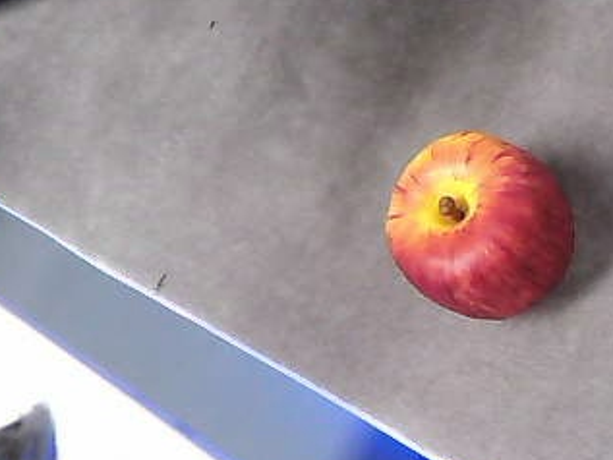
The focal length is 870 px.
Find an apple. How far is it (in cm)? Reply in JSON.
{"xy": [482, 221], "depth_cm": 31.9}
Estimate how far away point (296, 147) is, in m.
0.451
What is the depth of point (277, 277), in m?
0.429
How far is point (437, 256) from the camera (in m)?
0.326
